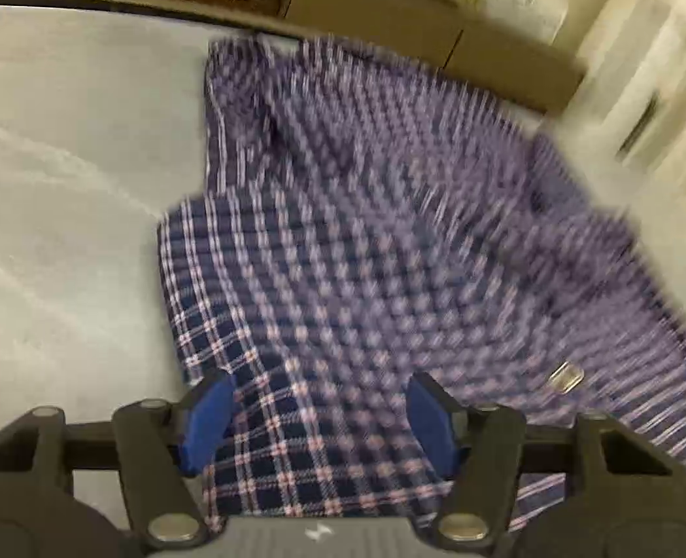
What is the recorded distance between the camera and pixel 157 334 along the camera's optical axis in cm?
20.6

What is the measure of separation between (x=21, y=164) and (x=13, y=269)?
3.09 inches

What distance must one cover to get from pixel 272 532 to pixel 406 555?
0.020 m

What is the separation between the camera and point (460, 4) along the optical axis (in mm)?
1466

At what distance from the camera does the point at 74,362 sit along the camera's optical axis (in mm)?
181

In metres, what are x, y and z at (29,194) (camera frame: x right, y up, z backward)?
(-0.168, 0.045, -0.223)

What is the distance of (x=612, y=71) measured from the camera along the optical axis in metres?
1.654

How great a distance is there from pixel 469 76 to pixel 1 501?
1.819 m

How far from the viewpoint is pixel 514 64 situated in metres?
1.608

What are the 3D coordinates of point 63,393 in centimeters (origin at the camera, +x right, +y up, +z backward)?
(-11.2, -4.7, -17.1)

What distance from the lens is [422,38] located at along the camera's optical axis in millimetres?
1483

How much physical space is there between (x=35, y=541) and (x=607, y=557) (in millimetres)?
82

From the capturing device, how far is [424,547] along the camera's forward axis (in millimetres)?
62

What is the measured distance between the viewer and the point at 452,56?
1557mm

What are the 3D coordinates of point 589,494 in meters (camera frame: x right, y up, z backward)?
(0.041, -0.035, -0.068)

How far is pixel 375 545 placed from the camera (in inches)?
2.46
